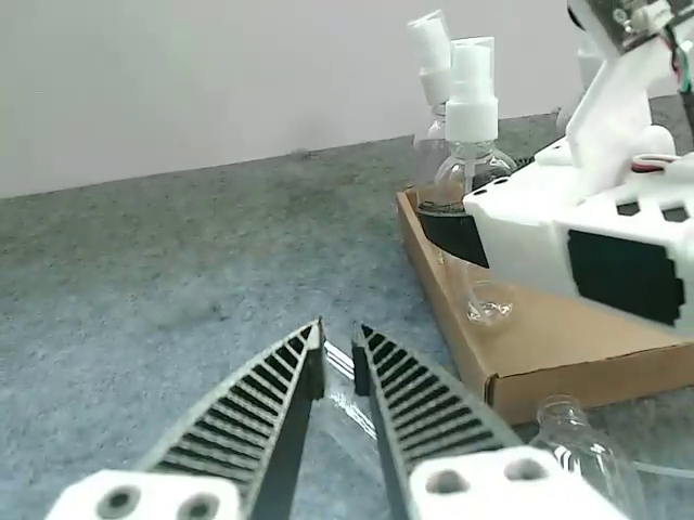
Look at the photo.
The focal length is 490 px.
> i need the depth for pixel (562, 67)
approximately 43.1cm
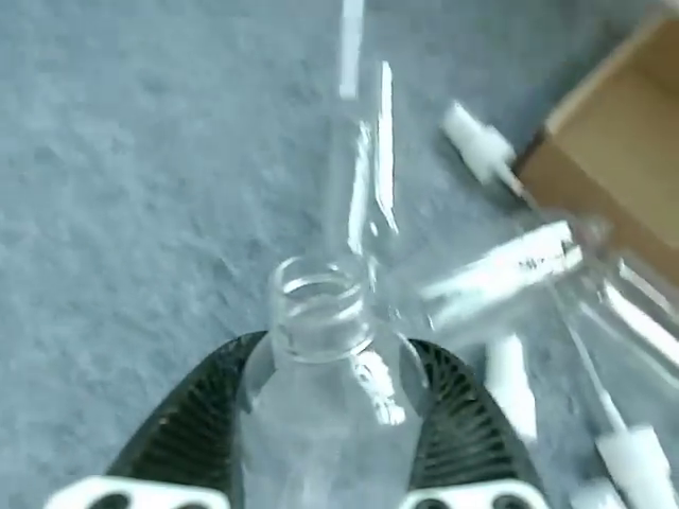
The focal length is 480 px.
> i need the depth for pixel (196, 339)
approximately 20.4cm
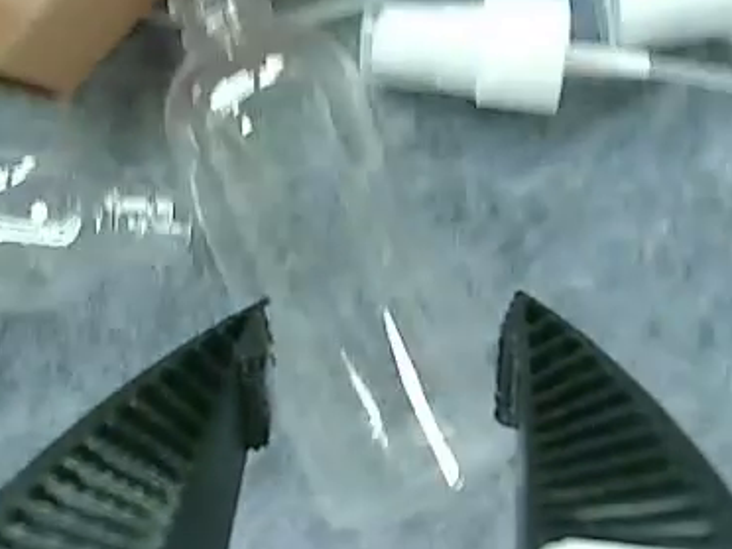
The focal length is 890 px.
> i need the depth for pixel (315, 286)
approximately 20.1cm
